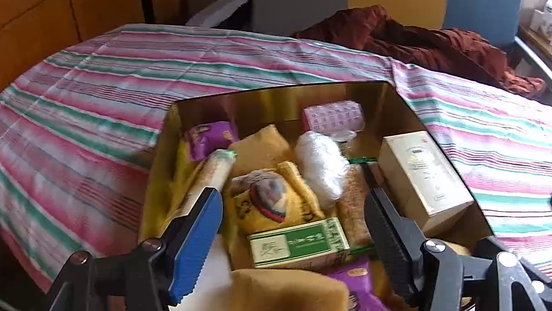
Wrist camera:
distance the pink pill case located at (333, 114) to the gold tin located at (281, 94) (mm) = 66
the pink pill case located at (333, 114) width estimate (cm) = 3.5
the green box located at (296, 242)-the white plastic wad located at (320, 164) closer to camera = green box
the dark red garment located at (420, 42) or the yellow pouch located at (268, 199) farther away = dark red garment
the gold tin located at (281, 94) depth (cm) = 31.5
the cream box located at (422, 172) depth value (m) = 0.210
